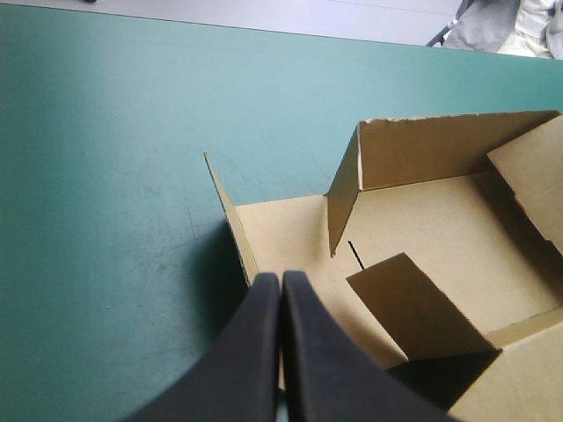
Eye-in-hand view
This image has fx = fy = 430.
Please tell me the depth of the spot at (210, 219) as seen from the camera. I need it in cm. roughly 42.2 cm
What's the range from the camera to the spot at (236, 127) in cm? roughly 51.2 cm
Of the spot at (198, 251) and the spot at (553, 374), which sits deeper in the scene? the spot at (198, 251)
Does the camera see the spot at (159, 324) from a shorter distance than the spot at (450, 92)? yes
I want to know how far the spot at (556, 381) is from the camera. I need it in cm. roughly 21.7 cm
